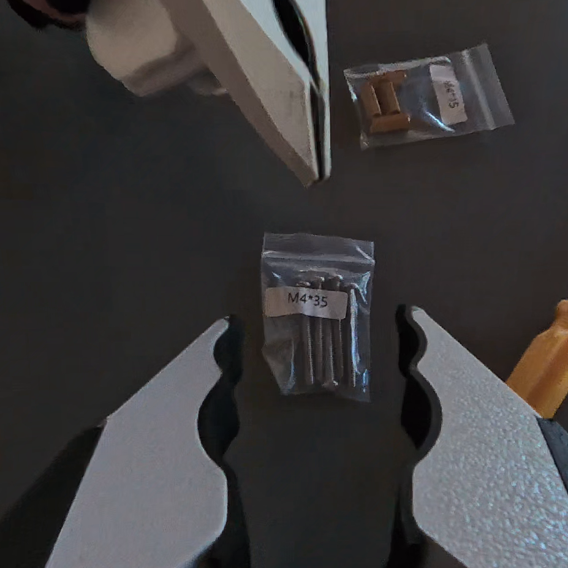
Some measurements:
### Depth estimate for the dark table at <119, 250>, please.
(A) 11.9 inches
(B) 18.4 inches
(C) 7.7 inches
C

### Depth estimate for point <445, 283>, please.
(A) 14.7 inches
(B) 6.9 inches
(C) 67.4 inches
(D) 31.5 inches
B

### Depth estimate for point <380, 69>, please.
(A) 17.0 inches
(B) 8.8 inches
B

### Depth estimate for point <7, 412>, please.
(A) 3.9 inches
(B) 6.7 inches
B

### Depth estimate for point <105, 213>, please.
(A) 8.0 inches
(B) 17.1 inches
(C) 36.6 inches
A

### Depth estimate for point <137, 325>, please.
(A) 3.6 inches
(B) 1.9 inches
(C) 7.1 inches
C

